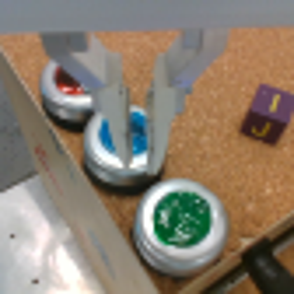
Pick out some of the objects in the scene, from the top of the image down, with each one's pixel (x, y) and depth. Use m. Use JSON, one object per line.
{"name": "purple letter cube", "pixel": [271, 110], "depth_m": 0.317}
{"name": "blue lid metal tin", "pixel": [99, 155], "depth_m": 0.277}
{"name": "green lid metal tin", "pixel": [180, 225], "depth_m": 0.251}

